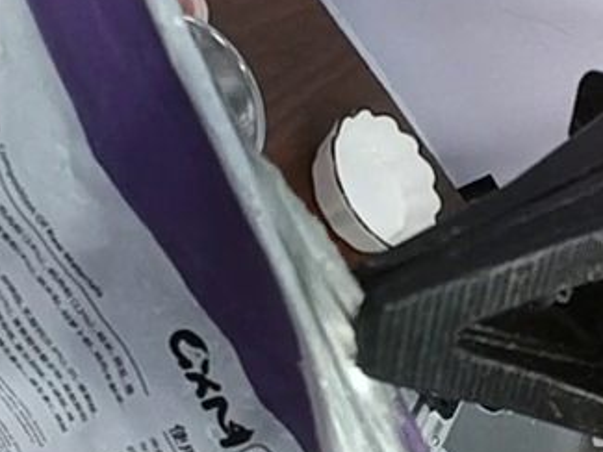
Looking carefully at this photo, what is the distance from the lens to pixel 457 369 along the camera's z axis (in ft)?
0.33

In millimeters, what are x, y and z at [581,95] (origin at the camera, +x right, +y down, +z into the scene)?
(69, -33, 142)

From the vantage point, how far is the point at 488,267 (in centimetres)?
9.2

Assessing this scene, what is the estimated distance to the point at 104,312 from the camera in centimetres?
14.0

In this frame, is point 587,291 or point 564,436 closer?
point 587,291

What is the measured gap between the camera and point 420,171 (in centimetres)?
59.7

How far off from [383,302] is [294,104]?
49.9 centimetres

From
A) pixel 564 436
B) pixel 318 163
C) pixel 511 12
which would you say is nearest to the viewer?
pixel 318 163

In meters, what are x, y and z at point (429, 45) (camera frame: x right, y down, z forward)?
(0.146, -0.210, 0.693)

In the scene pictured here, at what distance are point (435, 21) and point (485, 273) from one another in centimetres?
64.1

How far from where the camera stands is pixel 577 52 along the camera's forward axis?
60.7cm

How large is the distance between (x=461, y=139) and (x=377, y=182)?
0.777 feet

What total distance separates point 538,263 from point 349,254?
467 millimetres

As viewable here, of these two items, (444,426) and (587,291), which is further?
(444,426)

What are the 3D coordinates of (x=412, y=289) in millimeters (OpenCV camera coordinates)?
(17, 10, 94)

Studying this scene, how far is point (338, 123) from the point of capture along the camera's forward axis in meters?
0.55

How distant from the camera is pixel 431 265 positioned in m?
0.10

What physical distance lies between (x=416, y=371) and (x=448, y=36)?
25.28 inches

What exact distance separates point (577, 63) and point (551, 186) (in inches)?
23.39

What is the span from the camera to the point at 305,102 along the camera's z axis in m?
0.59

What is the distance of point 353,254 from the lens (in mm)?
557

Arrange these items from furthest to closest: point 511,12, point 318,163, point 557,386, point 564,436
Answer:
1. point 564,436
2. point 511,12
3. point 318,163
4. point 557,386
